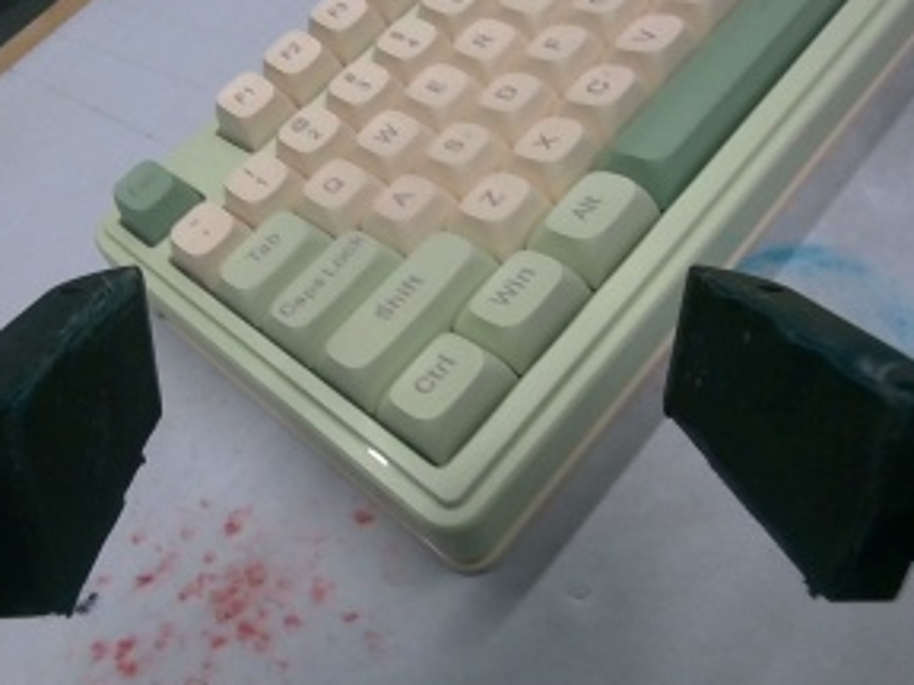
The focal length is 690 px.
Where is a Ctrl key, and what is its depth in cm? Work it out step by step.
Location: (445, 394)
Opposite edges: (408, 439), (483, 349)
Span in the image = sqrt((483 - 408)**2 + (439 - 349)**2) = 117 px
Physical span ~ 2.2 cm
Distance from the camera = focal length * physical span / span in the image = 690 * 2.2 / 117 = 13.0 cm
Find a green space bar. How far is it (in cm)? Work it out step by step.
Location: (693, 115)
Opposite edges: (704, 44), (762, 93)
Span in the image = sqrt((762 - 704)**2 + (93 - 44)**2) = 76 px
Physical span ~ 1.7 cm
Distance from the camera = focal length * physical span / span in the image = 690 * 1.7 / 76 = 15.4 cm
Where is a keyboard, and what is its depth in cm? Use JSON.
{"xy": [509, 137], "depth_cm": 16.0}
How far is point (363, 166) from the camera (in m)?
0.170
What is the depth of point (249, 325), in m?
0.156
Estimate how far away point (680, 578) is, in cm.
12.1
